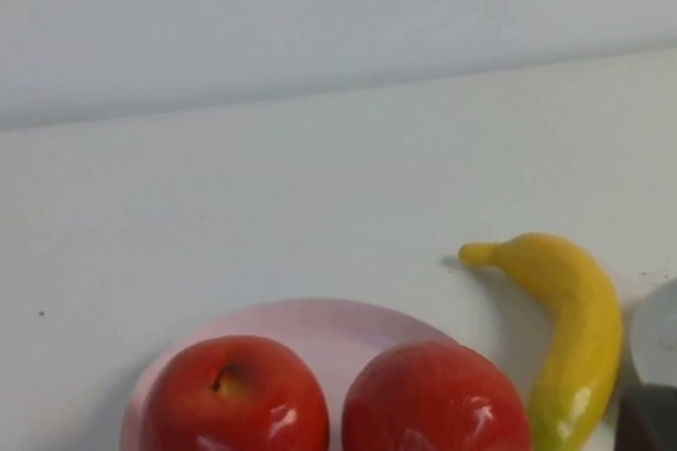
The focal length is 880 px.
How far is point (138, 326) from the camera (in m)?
0.500
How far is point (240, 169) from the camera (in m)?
0.644
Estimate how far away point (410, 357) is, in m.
0.368
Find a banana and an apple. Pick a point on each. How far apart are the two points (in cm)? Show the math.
Banana: at (558, 273), depth ~ 50.8 cm
Apple: at (235, 413), depth ~ 34.9 cm
Gap in the image plane ~ 17.2 cm
Depth gap = 50.8 - 34.9 = 15.9 cm
Distance = sqrt(gap in the image plane**2 + depth gap**2) = sqrt(17.2**2 + 15.9**2) = 23.4 cm
